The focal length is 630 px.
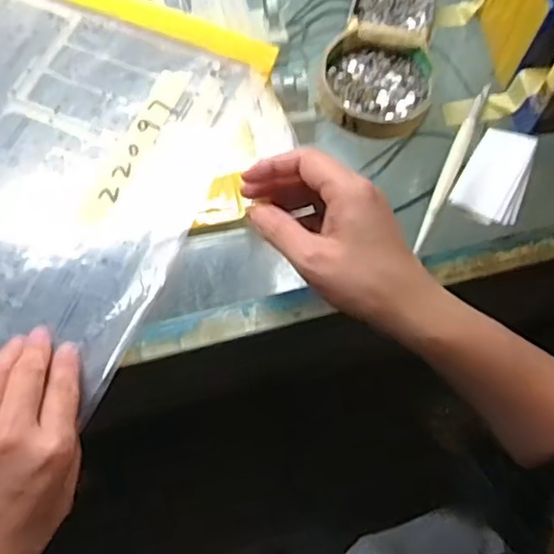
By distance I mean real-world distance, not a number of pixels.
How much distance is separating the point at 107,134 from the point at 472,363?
28.7 cm

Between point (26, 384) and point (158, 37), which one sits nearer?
point (26, 384)

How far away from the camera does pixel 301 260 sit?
355 mm

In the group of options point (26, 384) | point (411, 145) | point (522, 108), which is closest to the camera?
point (26, 384)

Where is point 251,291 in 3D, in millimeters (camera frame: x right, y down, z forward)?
(-17, 9, 413)

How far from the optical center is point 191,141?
1.466ft

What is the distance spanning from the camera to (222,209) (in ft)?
1.378

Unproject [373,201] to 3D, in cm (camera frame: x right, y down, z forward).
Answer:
(5.3, -4.2, 35.4)

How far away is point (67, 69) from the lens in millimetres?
468

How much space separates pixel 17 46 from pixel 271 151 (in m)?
0.208

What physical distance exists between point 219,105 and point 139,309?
162 mm

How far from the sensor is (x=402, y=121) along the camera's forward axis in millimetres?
451

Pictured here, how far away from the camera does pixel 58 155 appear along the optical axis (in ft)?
1.443

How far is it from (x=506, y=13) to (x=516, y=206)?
0.139 meters

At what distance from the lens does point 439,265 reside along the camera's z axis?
0.428 metres

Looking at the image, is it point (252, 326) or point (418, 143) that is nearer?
point (252, 326)

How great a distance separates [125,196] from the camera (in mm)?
427

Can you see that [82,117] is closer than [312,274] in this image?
No

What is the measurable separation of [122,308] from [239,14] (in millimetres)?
253

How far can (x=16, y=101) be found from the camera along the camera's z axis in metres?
0.457

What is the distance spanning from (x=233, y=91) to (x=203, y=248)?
0.124 metres

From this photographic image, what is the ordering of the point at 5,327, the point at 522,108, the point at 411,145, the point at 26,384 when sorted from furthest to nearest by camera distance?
the point at 411,145
the point at 522,108
the point at 5,327
the point at 26,384

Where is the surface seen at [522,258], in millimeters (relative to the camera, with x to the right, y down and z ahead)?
(165, -12, 431)
